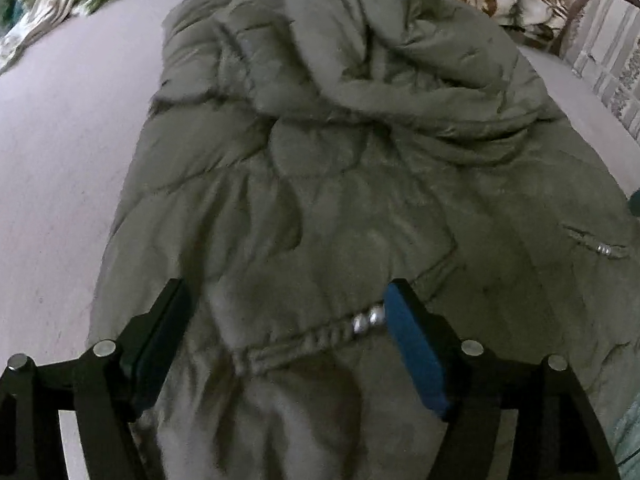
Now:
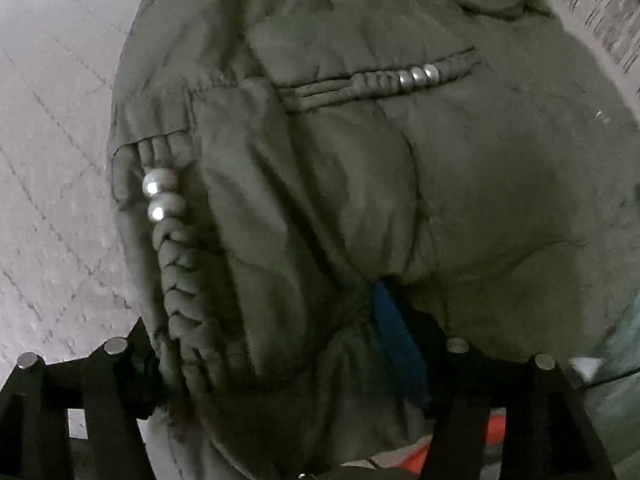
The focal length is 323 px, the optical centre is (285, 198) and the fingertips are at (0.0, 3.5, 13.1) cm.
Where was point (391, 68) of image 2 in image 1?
[347, 315]
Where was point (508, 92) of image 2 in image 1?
[480, 299]
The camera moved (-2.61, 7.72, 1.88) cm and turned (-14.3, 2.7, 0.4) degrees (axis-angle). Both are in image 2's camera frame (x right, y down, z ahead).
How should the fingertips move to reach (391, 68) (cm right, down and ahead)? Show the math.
In image 1: (347, 315)
Lens distortion: too large to triangulate
Depth by eye ≈ 13.8 cm
Right of the camera ≈ 5.0 cm
Down from the camera ≈ -6.2 cm
Offset = (right, down, depth) - fingertips = (5.0, -6.2, 13.8) - (0.0, 3.5, 13.1) = (5.0, -9.7, 0.7) cm
Would the fingertips close on that exact spot? no
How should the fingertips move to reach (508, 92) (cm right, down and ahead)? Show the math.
In image 1: (480, 299)
Lens distortion: too large to triangulate
Depth by eye ≈ 15.0 cm
Right of the camera ≈ 13.2 cm
Down from the camera ≈ -6.3 cm
Offset = (right, down, depth) - fingertips = (13.2, -6.3, 15.0) - (0.0, 3.5, 13.1) = (13.2, -9.8, 1.9) cm
Would the fingertips close on that exact spot? no
